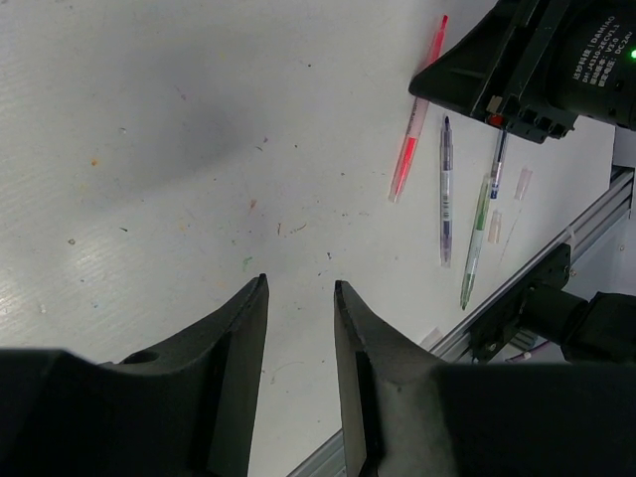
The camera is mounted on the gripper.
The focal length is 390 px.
Operator: How far away along the pointing direction is the red-pink pen at (418, 114) from the gripper fingertips?
A: 2 inches
B: 4 inches
C: 8 inches
Robot: C
Operator: How far must the end effector move forward until its tips are level with the grey-purple pen at (447, 134)?
A: 12 inches
B: 5 inches
C: 8 inches
Robot: C
Operator: What lateral offset do the fingertips have to make up to be aligned with the red-pink pen at (418, 114)?
A: 3 inches left
B: 3 inches right
Robot: B
Operator: Lateral offset direction of the grey-purple pen at (447, 134) relative to the TCP: left or right?
A: left
B: right
Robot: B
